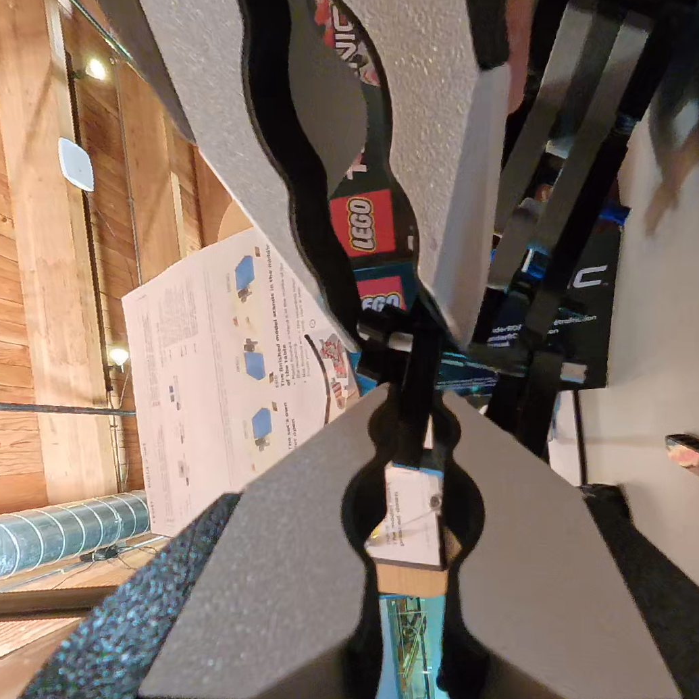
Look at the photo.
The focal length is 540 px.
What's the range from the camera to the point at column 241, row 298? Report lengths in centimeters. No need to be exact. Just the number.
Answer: 51
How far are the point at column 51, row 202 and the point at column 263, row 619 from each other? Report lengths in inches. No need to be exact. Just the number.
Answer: 164
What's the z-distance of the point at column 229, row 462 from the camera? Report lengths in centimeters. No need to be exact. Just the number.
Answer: 52
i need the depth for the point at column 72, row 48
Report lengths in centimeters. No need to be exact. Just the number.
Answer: 460
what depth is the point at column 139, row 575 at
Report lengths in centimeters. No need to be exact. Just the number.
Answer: 8
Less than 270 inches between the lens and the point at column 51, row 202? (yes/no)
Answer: yes
